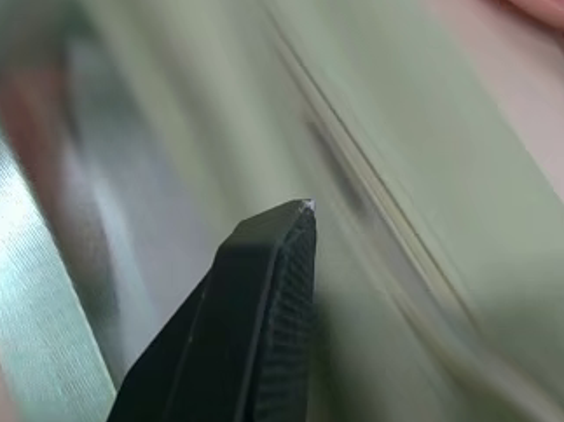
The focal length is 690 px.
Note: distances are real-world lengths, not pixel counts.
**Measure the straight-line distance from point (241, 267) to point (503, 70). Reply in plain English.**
distance from point (241, 267) to point (503, 70) is roughly 13.3 inches

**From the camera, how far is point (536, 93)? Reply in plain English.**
Measured from the camera, point (536, 93) is 14.8 inches away.

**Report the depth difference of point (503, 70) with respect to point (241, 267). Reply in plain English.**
From the viewpoint, point (503, 70) is farther than point (241, 267) by approximately 11.8 inches.

